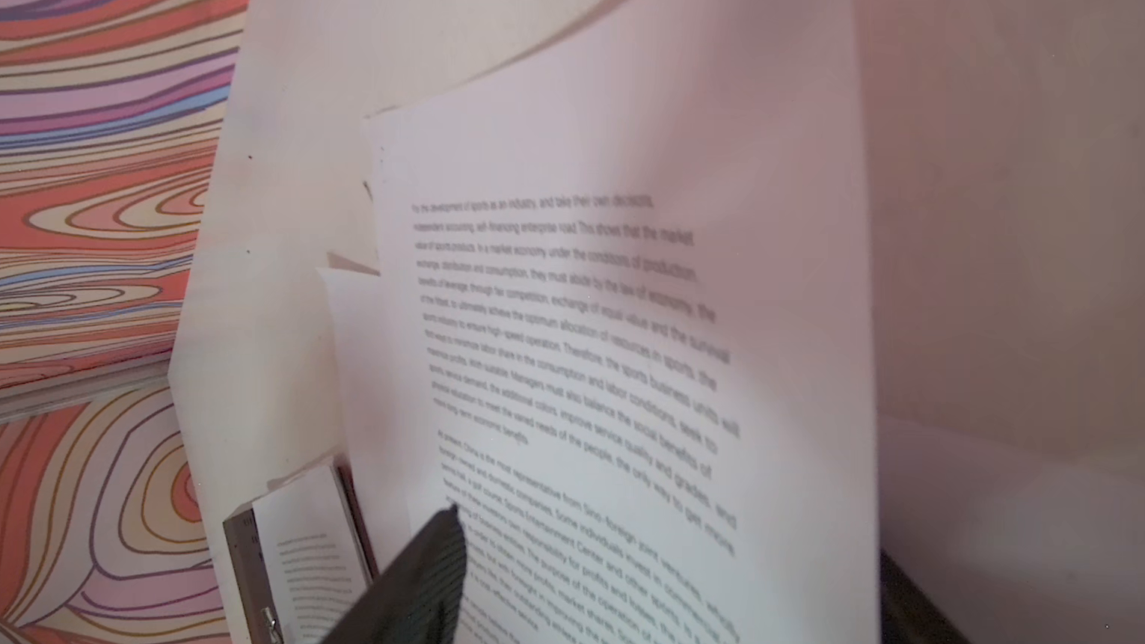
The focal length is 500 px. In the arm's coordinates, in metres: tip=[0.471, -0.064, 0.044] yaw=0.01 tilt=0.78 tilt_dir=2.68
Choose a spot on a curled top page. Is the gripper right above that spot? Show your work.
Curled top page: at (642, 310)
Where the gripper would land: (708, 473)
Offset right in the picture ~ -0.019 m
Offset up in the picture ~ 0.033 m
Picture right, in the arm's axes = (cos(yaw), sin(yaw)) = (cos(0.01), sin(0.01)) = (1.000, 0.010)
Picture up, in the arm's axes = (-sin(yaw), cos(yaw)) = (-0.010, 1.000)
Move = offset right * picture right + offset up * picture up = -0.019 * (1.000, 0.010) + 0.033 * (-0.010, 1.000) = (-0.019, 0.033) m
Goal = tip + move = (0.471, -0.064) + (-0.019, 0.033) = (0.452, -0.031) m
Length of the move = sqrt((-0.019)**2 + 0.033**2) = 0.038 m
Lined up (within 0.02 m)? 0.038 >= 0.02, so no
